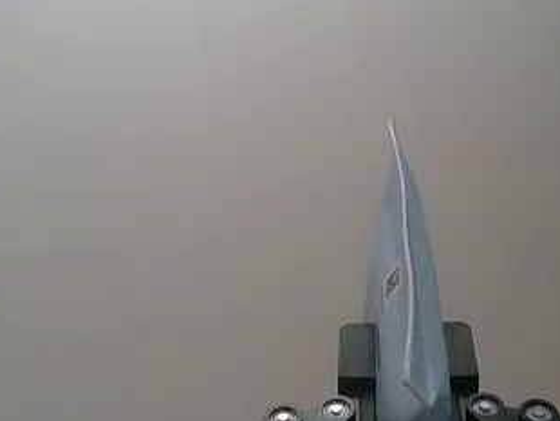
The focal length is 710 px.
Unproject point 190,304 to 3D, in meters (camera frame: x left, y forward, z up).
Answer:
(0.059, 0.489, -0.064)

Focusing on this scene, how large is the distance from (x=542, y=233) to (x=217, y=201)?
24.5cm

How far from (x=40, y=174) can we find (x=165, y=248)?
0.090 meters

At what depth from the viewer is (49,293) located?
0.481m

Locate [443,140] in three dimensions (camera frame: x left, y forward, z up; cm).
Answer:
(-11.9, 50.8, 5.1)

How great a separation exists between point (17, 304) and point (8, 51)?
159mm

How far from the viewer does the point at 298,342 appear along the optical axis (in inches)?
19.75

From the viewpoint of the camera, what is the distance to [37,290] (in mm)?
481

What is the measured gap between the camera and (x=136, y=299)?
48.6cm

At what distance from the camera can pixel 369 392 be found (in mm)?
152

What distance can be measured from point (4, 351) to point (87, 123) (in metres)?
0.156

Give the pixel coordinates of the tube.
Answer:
(409, 311)

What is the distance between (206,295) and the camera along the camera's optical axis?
49.1 centimetres

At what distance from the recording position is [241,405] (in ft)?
1.624

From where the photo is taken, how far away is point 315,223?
1.646 feet
